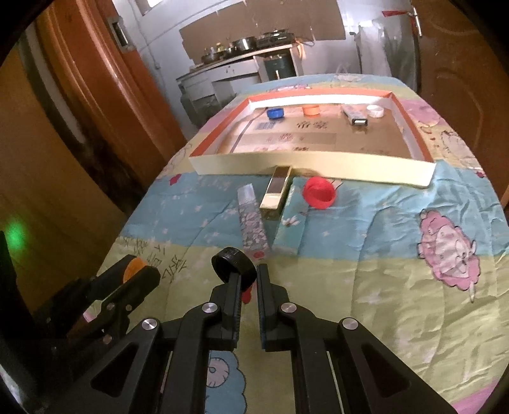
Give your best guess for how wide the red cap at (319,192) is. Tell me briefly.
Around 3.1 cm across.
Does the orange cap at (133,267) or the red cap at (319,192) sit farther from the camera? Tell me briefly.
The red cap sits farther back.
Straight-line distance, the flat teal box at (289,226) to the orange cap at (133,267)? Tell me briefly.
About 13.7 cm apart.
Which has the lower depth value, the black ribbed cap at (230,266) or the small box at (355,117)? Tell me briefly.
The black ribbed cap is closer to the camera.
